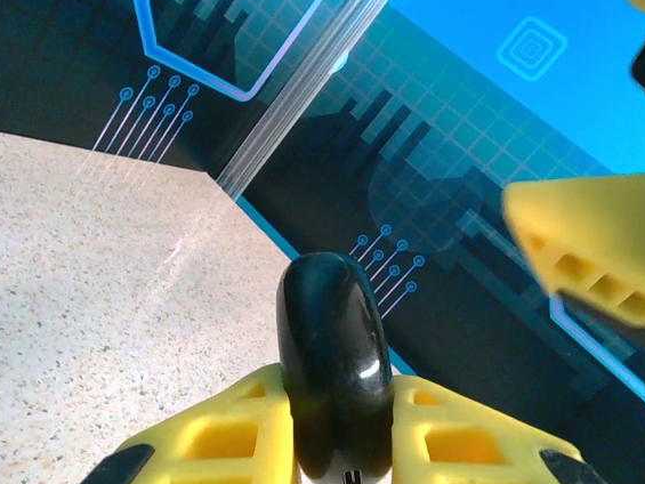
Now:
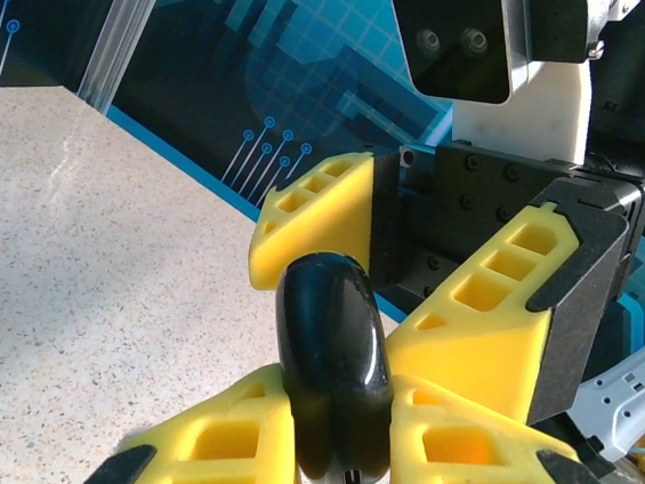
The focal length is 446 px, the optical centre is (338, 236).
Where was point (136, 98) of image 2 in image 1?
[264, 193]
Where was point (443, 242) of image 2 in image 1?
out of view
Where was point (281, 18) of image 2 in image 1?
[414, 137]
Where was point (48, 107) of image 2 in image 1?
[192, 186]
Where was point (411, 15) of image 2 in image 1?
moved
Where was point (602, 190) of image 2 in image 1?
out of view
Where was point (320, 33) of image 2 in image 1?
[449, 154]
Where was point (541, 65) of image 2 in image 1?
out of view
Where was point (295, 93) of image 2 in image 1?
[416, 205]
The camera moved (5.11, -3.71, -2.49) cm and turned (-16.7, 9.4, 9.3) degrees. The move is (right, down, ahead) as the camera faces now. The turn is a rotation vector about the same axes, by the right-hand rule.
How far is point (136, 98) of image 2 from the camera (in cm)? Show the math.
In image 1: (264, 193)
Lens distortion: small
Without the rotation = (264, 193) rotated by (16.7, -9.4, -9.3) degrees = (159, 70)
Disparity in y = 70 − 98 = -28 px
Pixels from centre = 70 − 236 = -166 px
Depth = (focal length × move down − pixels from centre × move ahead) ÷ disparity = (446 × (-3.71) − (-166) × (-2.49)) ÷ (-28) = (-1654.66 − 413.34) ÷ (-28) = -2068 ÷ (-28) = 73.9 cm
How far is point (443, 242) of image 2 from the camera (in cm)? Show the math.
In image 1: out of view, so can't triangulate
Estimated depth ≈ 18.2 cm
